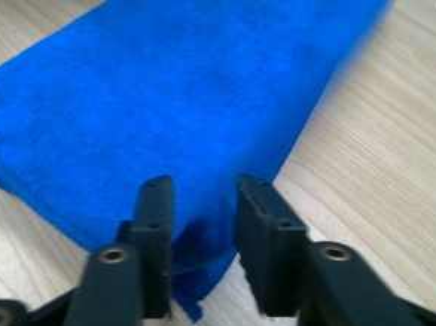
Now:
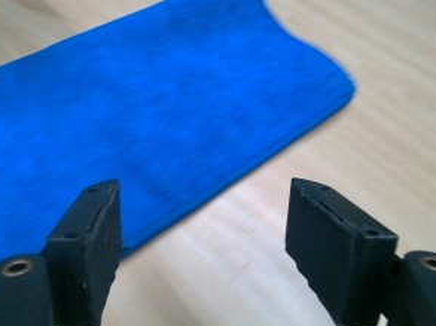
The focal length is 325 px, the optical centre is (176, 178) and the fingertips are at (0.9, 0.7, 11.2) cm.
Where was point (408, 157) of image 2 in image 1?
[425, 117]
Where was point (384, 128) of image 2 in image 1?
[401, 89]
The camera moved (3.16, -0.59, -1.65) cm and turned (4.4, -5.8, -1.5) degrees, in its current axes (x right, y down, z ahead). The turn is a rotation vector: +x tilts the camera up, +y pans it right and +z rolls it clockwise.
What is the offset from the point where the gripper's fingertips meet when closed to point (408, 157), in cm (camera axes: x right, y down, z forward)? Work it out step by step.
In image 1: (425, 117)
Lens distortion: small
Without the rotation = (425, 117) rotated by (-4.4, 5.8, 1.5) degrees = (480, 146)
Parallax in x = 480 - 408 = 72 px
Pixels from centre = 480 - 176 = 304 px
Depth = (focal length * move right - pixels from centre * move ahead) / parallax = (325 * 3.16 - 304 * (-1.65)) / 72 = (1027 - (-501.6)) / 72 = 1528.6 / 72 = 21.2 cm
Right of the camera: about 15.3 cm
Down from the camera: about -1.4 cm
Offset = (right, down, depth) - fingertips = (15.3, -1.4, 21.2) - (0.9, 0.7, 11.2) = (14.4, -2.1, 10.0) cm
If I closed now, would that point be between the fingertips? no
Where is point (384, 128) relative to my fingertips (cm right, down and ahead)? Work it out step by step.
In image 1: (401, 89)
Lens distortion: small
Without the rotation = (401, 89) rotated by (-4.4, 5.8, 1.5) degrees = (451, 116)
Parallax in x = 451 - 384 = 67 px
Pixels from centre = 451 - 176 = 275 px
Depth = (focal length * move right - pixels from centre * move ahead) / parallax = (325 * 3.16 - 275 * (-1.65)) / 67 = (1027 - (-453.75)) / 67 = 1480.75 / 67 = 22.1 cm
Right of the camera: about 14.3 cm
Down from the camera: about -3.4 cm
Offset = (right, down, depth) - fingertips = (14.3, -3.4, 22.1) - (0.9, 0.7, 11.2) = (13.4, -4.1, 10.9) cm
If I closed now, would that point be between the fingertips? no
